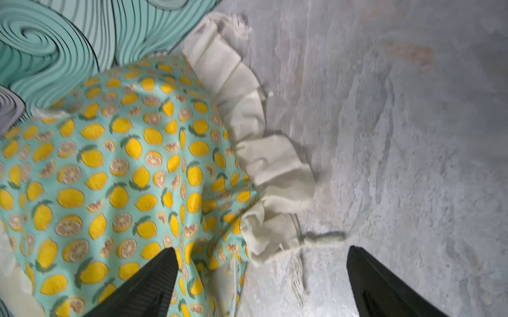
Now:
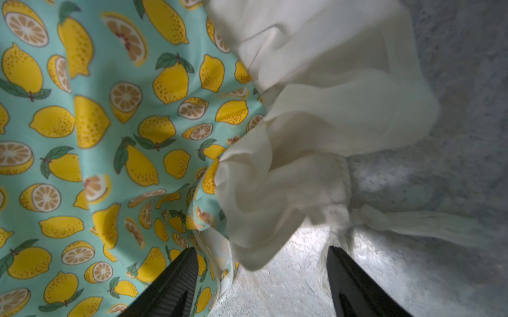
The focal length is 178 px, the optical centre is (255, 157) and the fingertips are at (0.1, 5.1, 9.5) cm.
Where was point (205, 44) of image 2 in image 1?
[233, 168]
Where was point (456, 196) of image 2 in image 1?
[335, 228]
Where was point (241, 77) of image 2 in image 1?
[245, 178]
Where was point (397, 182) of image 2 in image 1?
[316, 225]
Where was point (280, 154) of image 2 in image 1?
[267, 215]
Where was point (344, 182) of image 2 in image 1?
[295, 227]
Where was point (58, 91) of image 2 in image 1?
[154, 187]
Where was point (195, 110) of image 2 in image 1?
[226, 195]
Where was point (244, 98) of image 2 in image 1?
[248, 189]
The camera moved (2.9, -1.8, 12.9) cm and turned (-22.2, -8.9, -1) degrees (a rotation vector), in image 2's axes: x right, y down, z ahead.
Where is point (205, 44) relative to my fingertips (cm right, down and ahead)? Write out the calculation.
In image 1: (233, 168)
Lens distortion: small, but non-square pixels can throw off triangulation
Depth by eye ≈ 10.2 cm
Right of the camera ≈ -2.8 cm
Down from the camera ≈ -6.0 cm
Offset = (right, down, depth) − fingertips = (-2.8, -6.0, 10.2) − (0.1, 5.1, 9.5) = (-2.9, -11.1, 0.7) cm
Would closing now pinch that exact spot? no
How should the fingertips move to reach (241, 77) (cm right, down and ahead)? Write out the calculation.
In image 1: (245, 178)
Lens distortion: small, but non-square pixels can throw off triangulation
Depth by eye ≈ 10.7 cm
Right of the camera ≈ -0.8 cm
Down from the camera ≈ -4.5 cm
Offset = (right, down, depth) − fingertips = (-0.8, -4.5, 10.7) − (0.1, 5.1, 9.5) = (-0.9, -9.6, 1.2) cm
Would closing now pinch that exact spot? no
